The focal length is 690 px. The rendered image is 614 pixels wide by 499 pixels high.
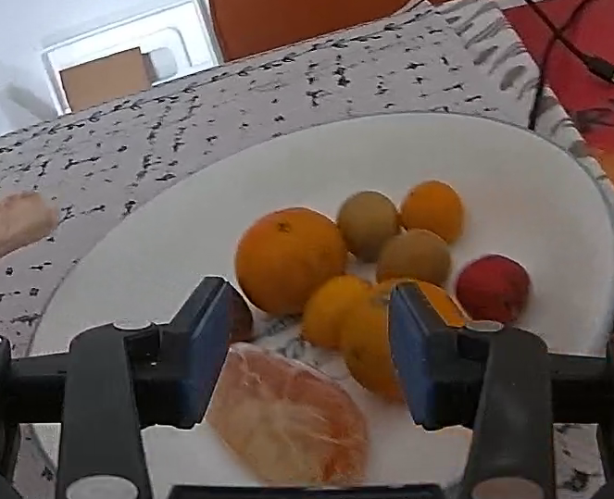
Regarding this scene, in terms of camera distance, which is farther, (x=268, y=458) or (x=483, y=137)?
(x=483, y=137)

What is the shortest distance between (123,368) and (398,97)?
332 mm

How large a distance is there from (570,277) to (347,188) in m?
0.121

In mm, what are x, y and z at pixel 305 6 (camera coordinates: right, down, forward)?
(-2, -256, 702)

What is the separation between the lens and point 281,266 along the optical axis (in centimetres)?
24.9

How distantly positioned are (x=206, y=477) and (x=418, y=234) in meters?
0.110

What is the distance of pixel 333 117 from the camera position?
39.9 cm

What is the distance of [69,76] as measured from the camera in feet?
5.705

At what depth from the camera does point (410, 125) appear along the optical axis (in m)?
0.290

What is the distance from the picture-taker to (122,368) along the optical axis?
0.280ft

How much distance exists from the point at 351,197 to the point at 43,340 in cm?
13.0

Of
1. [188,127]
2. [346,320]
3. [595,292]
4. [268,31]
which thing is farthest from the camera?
[268,31]

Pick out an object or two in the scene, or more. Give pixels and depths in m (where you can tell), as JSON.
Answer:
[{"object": "plate", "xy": [140, 251], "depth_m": 0.289}, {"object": "black cable", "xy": [564, 39]}, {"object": "dark red fruit", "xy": [239, 320]}]

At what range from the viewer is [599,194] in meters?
0.208

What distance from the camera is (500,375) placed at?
0.085m

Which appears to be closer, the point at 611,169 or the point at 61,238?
the point at 611,169

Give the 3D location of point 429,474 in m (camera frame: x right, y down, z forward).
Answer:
(0.033, 0.062, 0.181)

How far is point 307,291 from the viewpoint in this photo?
0.249m
